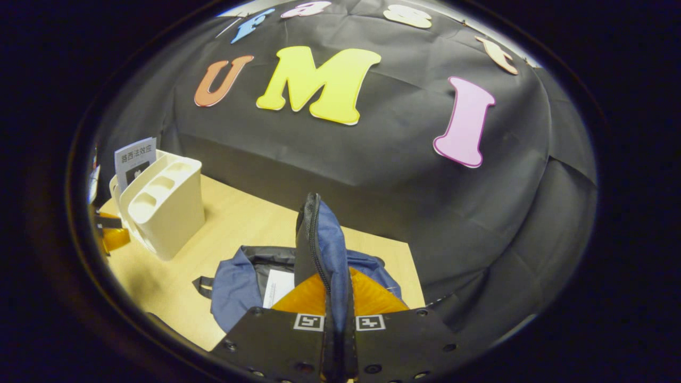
Operator: Estimate how far from the lens point column 196, row 236 is. Measure in cm. Roughly is fine. Just the number.
Robot: 34
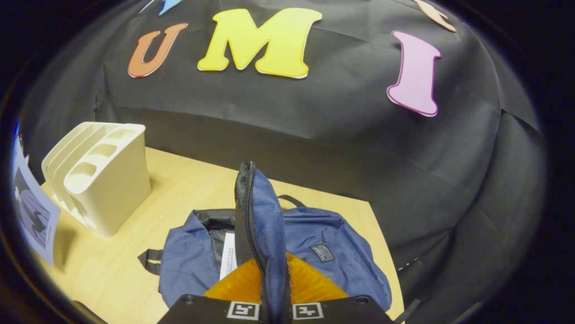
Operator: Estimate how far from the lens point column 311, row 284 is. Measure in cm. Roughly is fine. Just the number.
Robot: 8
